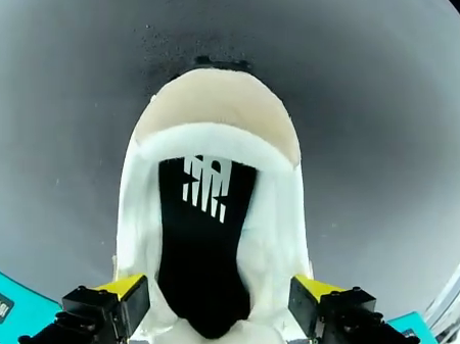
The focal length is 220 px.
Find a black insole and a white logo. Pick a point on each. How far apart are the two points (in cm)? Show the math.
Black insole: at (207, 191), depth ≈ 13.6 cm
White logo: at (212, 170), depth ≈ 13.1 cm
Difference across the image ≈ 1.3 cm
Depth difference = 13.6 − 13.1 = 0.5 cm
Total distance = √(difference across the image² + depth difference²) = √(1.3² + 0.5²) = 1.4 cm
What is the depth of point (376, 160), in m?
0.173
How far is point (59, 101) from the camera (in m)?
0.143
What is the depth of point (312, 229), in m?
0.199
